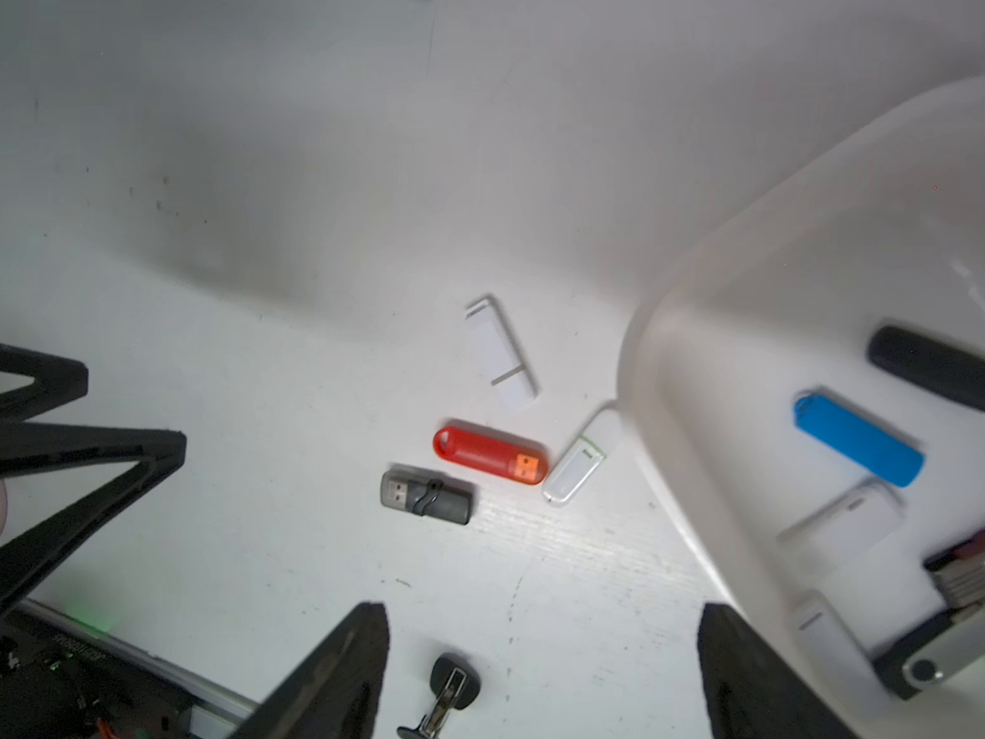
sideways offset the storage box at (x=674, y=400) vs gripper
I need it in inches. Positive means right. 2.7
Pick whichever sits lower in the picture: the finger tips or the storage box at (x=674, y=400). the finger tips
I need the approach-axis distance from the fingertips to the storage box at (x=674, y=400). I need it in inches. 4.8
